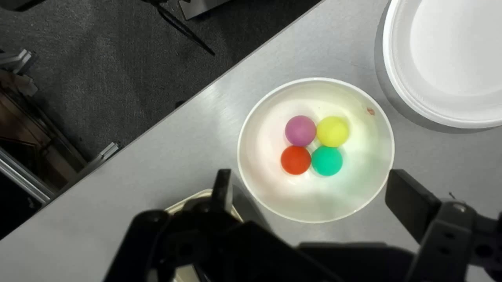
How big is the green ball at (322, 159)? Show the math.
True size: about 4.0 cm
Edges: (311, 158), (342, 163)
Apparent size = sqrt((342 - 311)^2 + (163 - 158)^2) = 31 px
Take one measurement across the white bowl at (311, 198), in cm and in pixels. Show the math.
True size: about 18.0 cm
Edges: (237, 150), (394, 150)
Apparent size = 394 - 237 = 157 px
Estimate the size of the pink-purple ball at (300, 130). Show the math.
True size: about 4.0 cm
Edges: (300, 115), (300, 146)
Apparent size = 146 - 115 = 31 px
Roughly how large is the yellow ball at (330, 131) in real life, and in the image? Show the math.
True size: about 4.0 cm
Edges: (316, 131), (349, 131)
Apparent size = 349 - 316 = 33 px
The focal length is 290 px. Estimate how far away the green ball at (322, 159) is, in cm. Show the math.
Distance = focal length * true size / apparent size = 290 * 4.0 / 31 = 37.4 cm
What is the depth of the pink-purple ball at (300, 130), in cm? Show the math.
Distance = focal length * true size / apparent size = 290 * 4.0 / 31 = 37.4 cm
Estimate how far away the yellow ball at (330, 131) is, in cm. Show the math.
Distance = focal length * true size / apparent size = 290 * 4.0 / 33 = 35.2 cm
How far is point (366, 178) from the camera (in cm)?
36.2
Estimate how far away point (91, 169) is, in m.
1.247
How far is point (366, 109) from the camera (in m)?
0.332
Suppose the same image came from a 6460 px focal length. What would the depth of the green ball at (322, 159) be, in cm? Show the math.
Distance = focal length * true size / apparent size = 6460 * 4.0 / 31 = 833.5 cm
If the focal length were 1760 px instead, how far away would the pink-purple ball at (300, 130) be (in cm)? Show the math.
Distance = focal length * true size / apparent size = 1760 * 4.0 / 31 = 227.1 cm
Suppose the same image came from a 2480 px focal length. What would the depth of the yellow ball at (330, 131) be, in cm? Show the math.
Distance = focal length * true size / apparent size = 2480 * 4.0 / 33 = 300.6 cm
